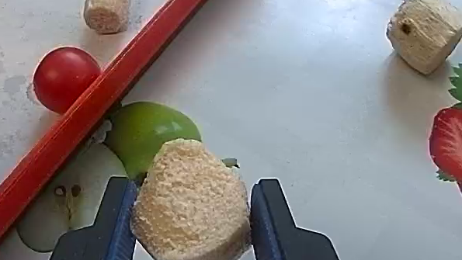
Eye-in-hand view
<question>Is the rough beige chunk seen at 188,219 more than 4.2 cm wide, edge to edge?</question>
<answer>No.</answer>
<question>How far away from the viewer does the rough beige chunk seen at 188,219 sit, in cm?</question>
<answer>10.3 cm.</answer>
